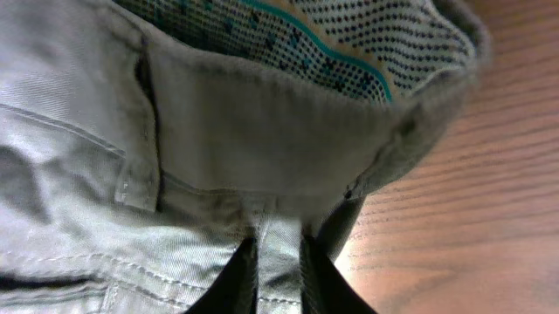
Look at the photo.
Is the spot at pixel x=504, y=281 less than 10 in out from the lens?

Yes.

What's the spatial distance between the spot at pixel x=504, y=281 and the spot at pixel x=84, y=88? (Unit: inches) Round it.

8 in.

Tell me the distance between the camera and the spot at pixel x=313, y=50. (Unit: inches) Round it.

4 in.

